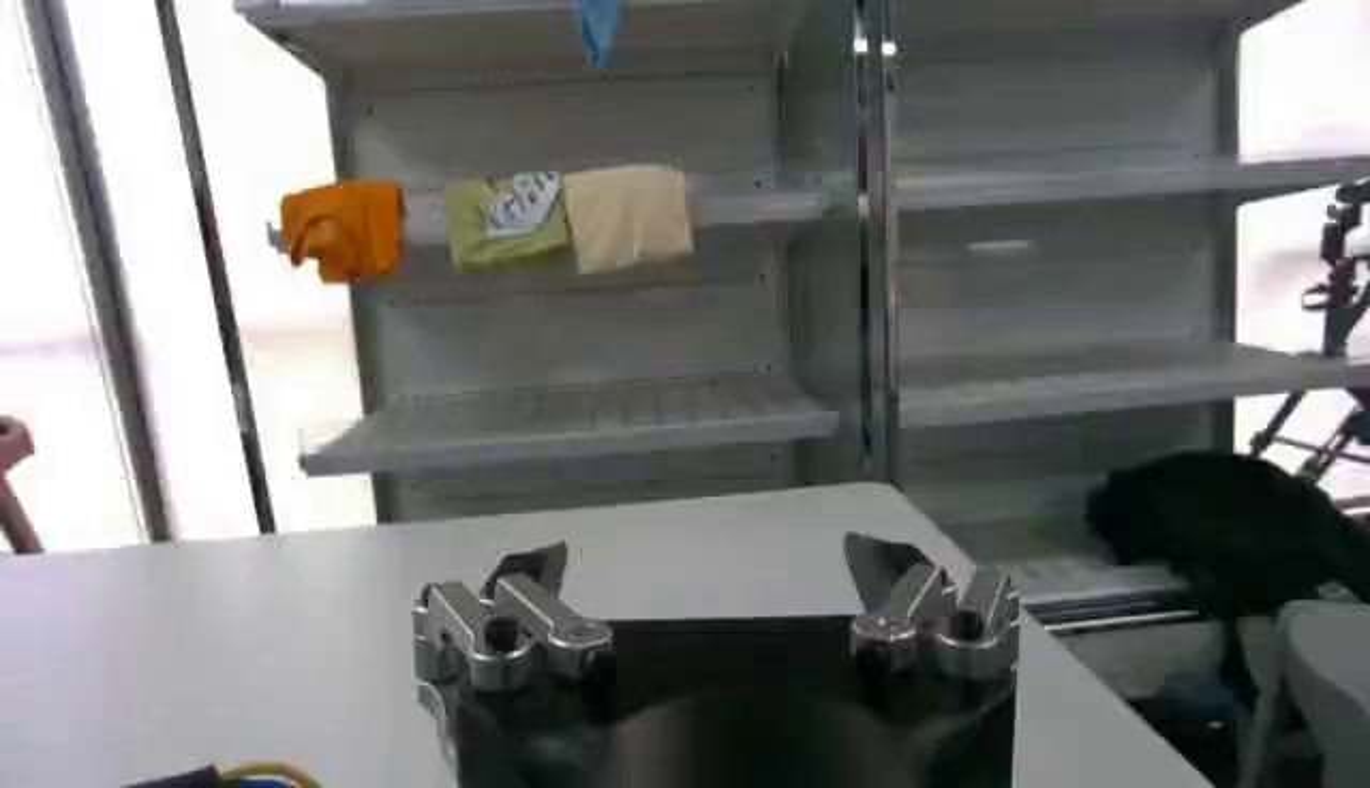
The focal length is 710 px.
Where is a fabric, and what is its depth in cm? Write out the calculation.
Location: (506, 215)
Endpoints: (447, 227), (564, 213)
Size in the image = √((564 - 447)² + (227 - 213)²) = 118 px
Actual size ≈ 18.4 cm
Depth = focal length × actual size / size in the image = 710 × 18.4 / 118 = 110.7 cm
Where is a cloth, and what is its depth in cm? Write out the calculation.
Location: (626, 200)
Endpoints: (571, 225), (687, 208)
Size in the image = √((687 - 571)² + (225 - 208)²) = 117 px
Actual size ≈ 18.6 cm
Depth = focal length × actual size / size in the image = 710 × 18.6 / 117 = 112.9 cm
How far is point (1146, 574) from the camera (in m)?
1.26
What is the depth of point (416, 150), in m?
1.47
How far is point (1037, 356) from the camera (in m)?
1.58
